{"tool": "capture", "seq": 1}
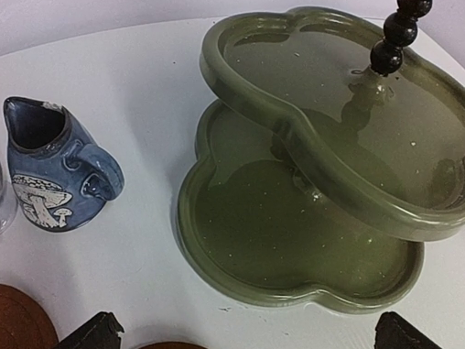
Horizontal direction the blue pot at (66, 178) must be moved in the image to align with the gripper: right.
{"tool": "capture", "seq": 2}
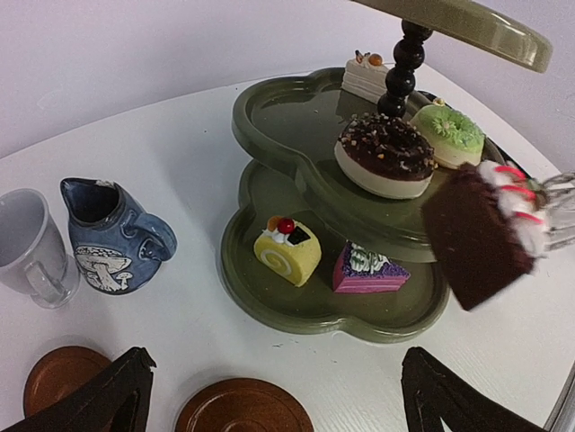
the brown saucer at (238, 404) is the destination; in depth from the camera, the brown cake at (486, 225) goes farther
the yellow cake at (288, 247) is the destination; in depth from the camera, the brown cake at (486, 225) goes farther
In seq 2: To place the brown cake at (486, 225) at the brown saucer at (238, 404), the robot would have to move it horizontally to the left in the image.
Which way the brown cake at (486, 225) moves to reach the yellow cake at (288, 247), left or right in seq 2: left.
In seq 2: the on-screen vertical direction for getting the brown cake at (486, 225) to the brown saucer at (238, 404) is down
